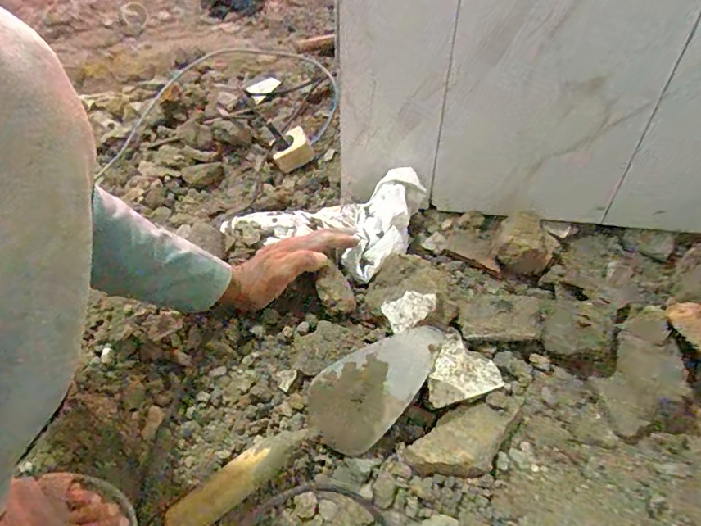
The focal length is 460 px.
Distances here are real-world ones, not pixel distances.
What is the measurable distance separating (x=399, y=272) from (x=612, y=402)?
272mm

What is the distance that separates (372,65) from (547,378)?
453 millimetres

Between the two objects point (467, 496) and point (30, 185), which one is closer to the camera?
point (30, 185)

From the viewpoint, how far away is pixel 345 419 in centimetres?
47.3

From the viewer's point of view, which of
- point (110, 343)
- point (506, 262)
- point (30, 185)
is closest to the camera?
point (30, 185)

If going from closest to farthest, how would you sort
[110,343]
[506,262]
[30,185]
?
[30,185] < [110,343] < [506,262]

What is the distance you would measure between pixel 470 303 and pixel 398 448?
0.656ft

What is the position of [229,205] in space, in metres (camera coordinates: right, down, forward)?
(-0.204, -0.097, 0.757)

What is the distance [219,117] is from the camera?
85.1 cm

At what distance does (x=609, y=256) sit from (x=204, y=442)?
614mm

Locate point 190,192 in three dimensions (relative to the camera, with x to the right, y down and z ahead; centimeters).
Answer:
(-27.7, -12.2, 77.0)

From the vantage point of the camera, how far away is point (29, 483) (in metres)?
0.402

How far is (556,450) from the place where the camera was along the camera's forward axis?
499 millimetres

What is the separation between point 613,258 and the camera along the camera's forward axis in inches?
27.63

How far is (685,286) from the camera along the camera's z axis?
583mm

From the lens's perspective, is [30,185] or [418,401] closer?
[30,185]

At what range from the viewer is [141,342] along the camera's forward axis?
0.528m

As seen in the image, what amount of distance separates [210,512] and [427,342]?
0.890ft

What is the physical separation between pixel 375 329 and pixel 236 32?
1372 mm

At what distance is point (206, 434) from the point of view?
48.2cm

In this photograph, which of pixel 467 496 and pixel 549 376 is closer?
pixel 467 496

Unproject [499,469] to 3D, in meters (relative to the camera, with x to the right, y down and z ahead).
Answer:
(0.147, 0.206, 0.475)

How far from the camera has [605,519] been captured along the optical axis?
0.457 m
